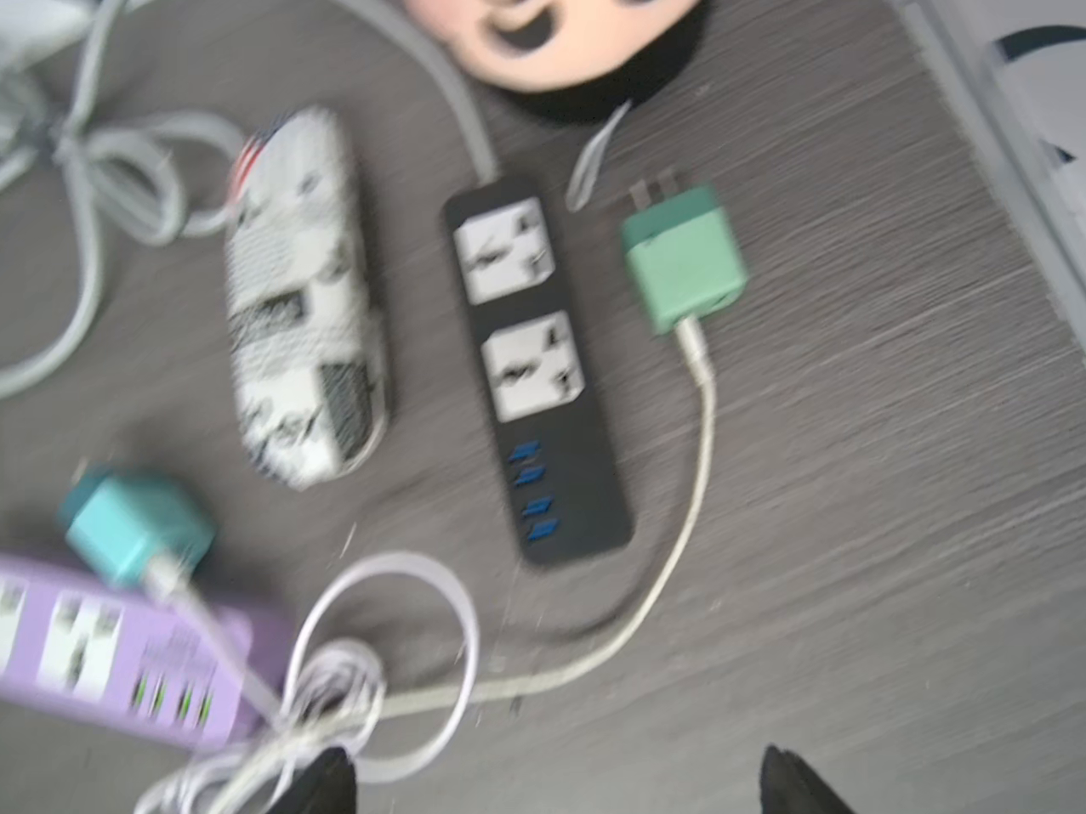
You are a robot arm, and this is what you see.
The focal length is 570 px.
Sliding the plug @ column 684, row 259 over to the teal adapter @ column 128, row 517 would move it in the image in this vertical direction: down.
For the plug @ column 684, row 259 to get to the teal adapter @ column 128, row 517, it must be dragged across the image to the left.
